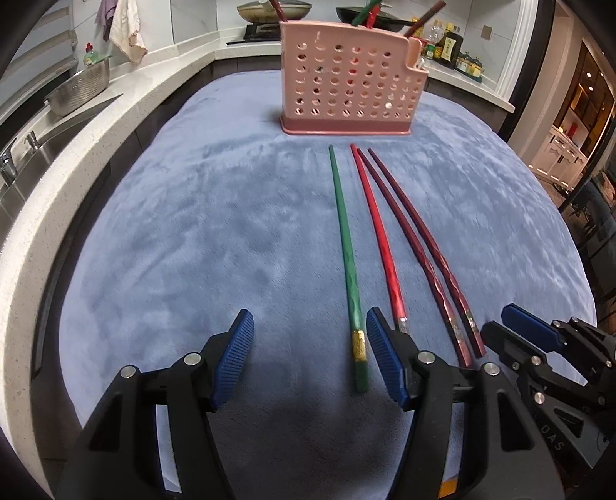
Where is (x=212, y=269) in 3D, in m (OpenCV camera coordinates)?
(-0.070, 0.014, 0.161)

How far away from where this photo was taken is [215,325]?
14.1 centimetres

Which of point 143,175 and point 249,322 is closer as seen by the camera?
point 249,322

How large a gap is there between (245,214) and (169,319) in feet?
0.34

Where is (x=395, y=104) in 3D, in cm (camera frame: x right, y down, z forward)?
(11.3, -18.6, 24.9)

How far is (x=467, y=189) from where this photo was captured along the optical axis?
0.23m

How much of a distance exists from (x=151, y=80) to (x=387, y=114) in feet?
1.66

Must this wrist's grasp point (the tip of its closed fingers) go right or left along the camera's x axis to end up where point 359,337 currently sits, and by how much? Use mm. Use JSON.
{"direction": "right", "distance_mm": 33}

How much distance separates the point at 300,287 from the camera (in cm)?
15.9

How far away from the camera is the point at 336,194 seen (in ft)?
0.68

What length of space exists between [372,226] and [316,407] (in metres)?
0.14

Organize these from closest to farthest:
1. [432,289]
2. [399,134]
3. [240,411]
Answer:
1. [240,411]
2. [432,289]
3. [399,134]

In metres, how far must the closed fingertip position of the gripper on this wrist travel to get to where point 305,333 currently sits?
0.02

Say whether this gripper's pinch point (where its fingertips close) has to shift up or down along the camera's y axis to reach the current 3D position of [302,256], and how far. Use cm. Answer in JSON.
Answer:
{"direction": "up", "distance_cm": 2.9}

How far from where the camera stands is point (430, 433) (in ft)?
0.13

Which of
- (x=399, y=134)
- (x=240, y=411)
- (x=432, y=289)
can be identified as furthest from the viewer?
(x=399, y=134)

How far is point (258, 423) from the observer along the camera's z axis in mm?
110

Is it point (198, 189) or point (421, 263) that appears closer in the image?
point (421, 263)

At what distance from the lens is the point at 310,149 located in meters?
0.25

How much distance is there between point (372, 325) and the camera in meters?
0.11

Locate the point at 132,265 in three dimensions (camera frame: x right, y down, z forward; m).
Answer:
(-0.144, 0.014, 0.155)

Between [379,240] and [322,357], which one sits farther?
[379,240]

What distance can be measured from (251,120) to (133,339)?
29.9 centimetres

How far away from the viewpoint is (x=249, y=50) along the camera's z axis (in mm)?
554

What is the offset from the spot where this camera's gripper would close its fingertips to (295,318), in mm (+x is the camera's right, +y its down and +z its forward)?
(-8, 10, 17)

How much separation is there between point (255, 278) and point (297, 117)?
0.669ft

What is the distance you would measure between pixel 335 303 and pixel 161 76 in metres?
0.59
